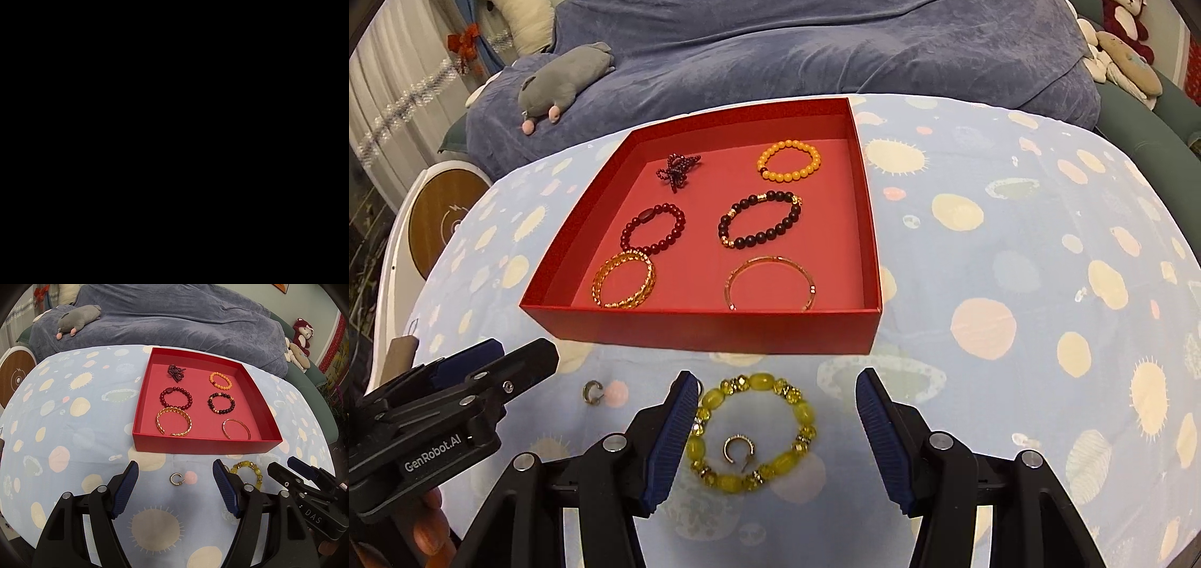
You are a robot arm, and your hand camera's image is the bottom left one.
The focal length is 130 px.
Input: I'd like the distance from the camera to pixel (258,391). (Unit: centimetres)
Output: About 25.2 centimetres.
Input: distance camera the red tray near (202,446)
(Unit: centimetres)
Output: About 17.5 centimetres.
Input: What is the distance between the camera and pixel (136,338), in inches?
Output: About 26.4 inches.
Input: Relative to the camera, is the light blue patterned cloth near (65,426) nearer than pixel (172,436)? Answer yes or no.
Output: No.
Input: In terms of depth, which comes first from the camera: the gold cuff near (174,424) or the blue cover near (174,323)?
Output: The gold cuff.
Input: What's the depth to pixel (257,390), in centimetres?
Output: About 25.5 centimetres.
